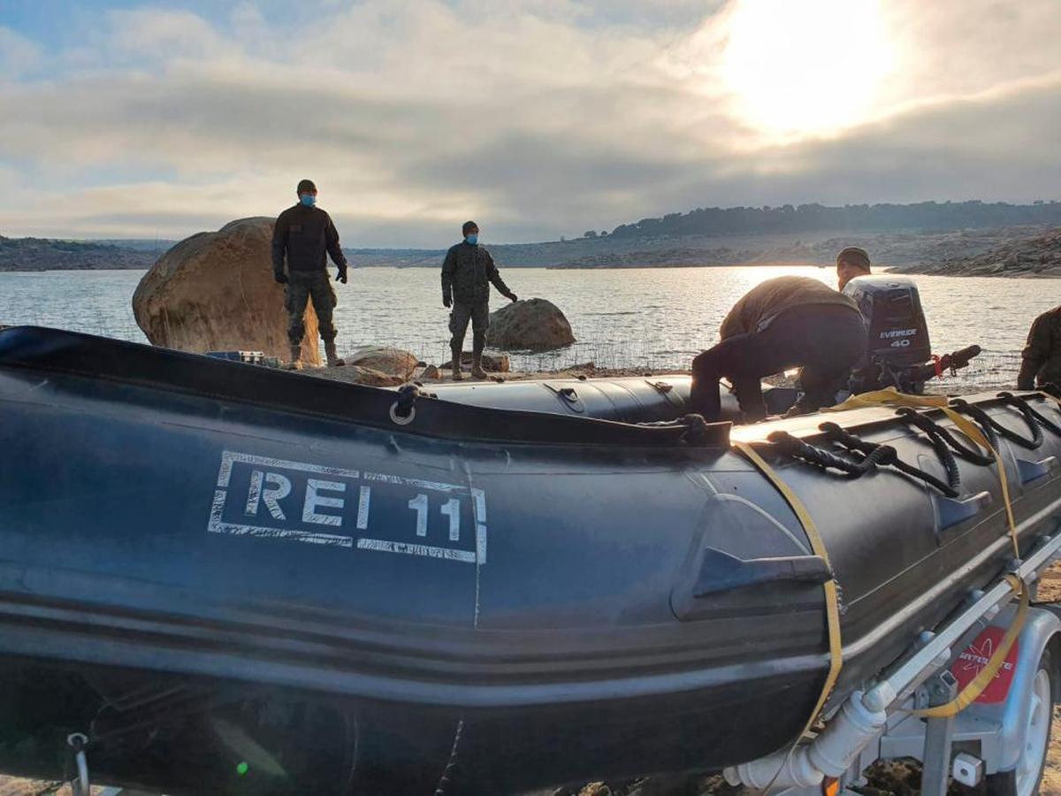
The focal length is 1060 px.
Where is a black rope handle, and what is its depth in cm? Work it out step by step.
Pixel: (865, 458)
Opposite edges: (767, 437), (956, 478)
Span in the image = √((956 − 767)² + (478 − 437)²) = 193 px
Physical span ≈ 52.9 cm
Depth = focal length × physical span / span in the image = 1060 × 52.9 / 193 = 290.5 cm
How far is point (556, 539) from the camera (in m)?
2.437
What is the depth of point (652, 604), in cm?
244.6
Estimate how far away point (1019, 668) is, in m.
3.093
